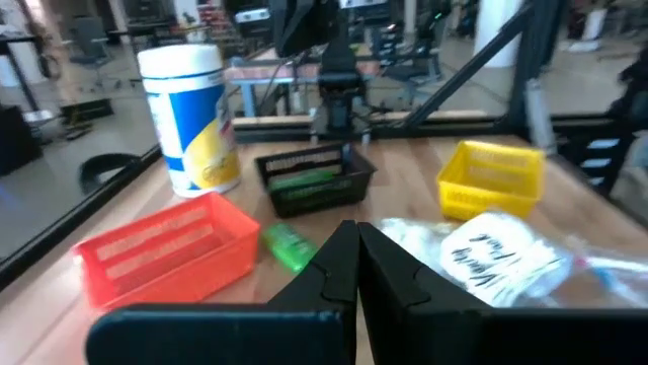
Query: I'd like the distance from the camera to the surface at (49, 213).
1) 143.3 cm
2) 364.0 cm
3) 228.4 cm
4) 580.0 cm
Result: 3
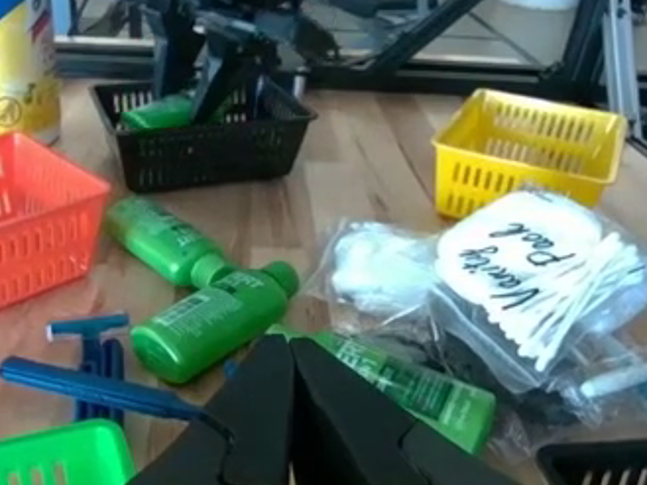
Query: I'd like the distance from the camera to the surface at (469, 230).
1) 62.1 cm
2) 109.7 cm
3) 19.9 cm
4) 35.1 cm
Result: 4
